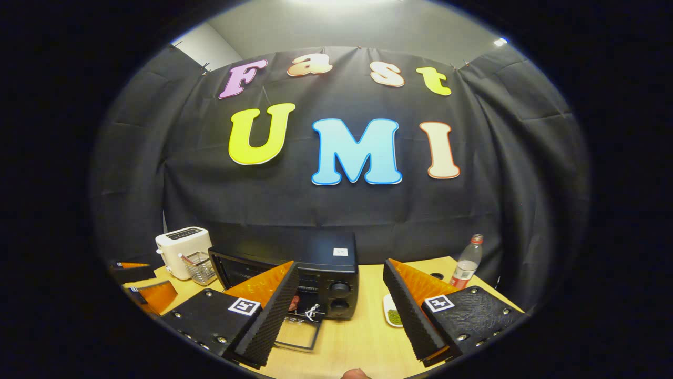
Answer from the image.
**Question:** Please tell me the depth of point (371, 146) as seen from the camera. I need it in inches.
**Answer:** About 24.5 in.

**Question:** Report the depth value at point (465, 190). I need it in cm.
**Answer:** About 59.1 cm.

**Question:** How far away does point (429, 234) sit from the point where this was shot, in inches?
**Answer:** About 23.4 in.

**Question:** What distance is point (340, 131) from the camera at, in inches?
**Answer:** About 24.7 in.

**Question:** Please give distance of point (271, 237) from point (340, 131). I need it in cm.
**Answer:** About 50.0 cm.

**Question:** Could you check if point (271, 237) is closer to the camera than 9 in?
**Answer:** No.

